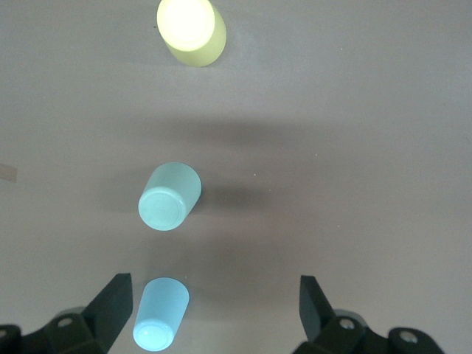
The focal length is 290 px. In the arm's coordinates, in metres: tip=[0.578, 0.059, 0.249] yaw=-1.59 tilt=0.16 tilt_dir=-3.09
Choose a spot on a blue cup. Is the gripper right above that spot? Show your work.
Blue cup: at (161, 313)
Going straight down, the gripper lands at: (226, 171)
Gap right in the picture ≈ -0.094 m
Gap up in the picture ≈ -0.188 m
Picture right, in the arm's axes = (cos(yaw), sin(yaw)) = (cos(-1.59), sin(-1.59)) = (-0.019, -1.000)
Picture up, in the arm's axes = (-sin(yaw), cos(yaw)) = (1.000, -0.019)
Move = gap right · picture right + gap up · picture up = -0.094 · (-0.019, -1.000) + (-0.188) · (1.000, -0.019) = (-0.186, 0.098) m
Goal = tip + move = (0.578, 0.059) + (-0.186, 0.098) = (0.392, 0.157) m
Distance to move = √((-0.186)² + 0.098²) = 0.210 m
Lined up (within 0.02 m)? 0.210 ≥ 0.02, so no
